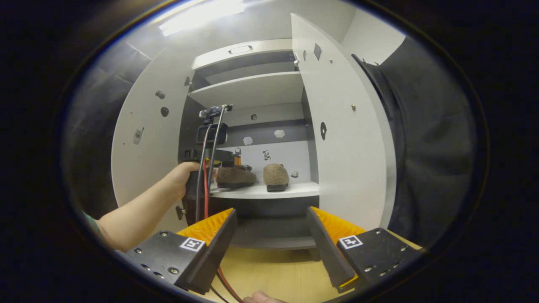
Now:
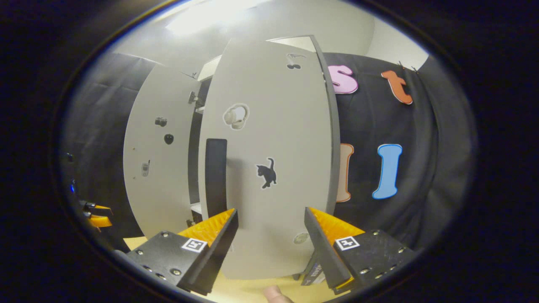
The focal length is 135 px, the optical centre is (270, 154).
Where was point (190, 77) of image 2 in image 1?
[187, 64]
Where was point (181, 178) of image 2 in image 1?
[171, 154]
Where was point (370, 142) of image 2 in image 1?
hidden
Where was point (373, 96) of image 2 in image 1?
hidden
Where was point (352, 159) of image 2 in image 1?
hidden
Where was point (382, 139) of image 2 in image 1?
hidden
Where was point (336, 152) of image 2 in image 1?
moved
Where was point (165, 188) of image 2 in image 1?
[155, 162]
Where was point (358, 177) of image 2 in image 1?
hidden
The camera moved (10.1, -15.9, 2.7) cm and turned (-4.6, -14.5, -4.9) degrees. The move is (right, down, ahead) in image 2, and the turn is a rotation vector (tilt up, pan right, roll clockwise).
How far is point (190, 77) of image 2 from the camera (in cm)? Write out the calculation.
Match in image 1: (187, 64)
Lens distortion: too large to triangulate
Estimated depth ≈ 39.9 cm
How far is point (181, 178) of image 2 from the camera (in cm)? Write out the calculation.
Match in image 1: (171, 154)
Lens distortion: too large to triangulate
Estimated depth ≈ 42.0 cm
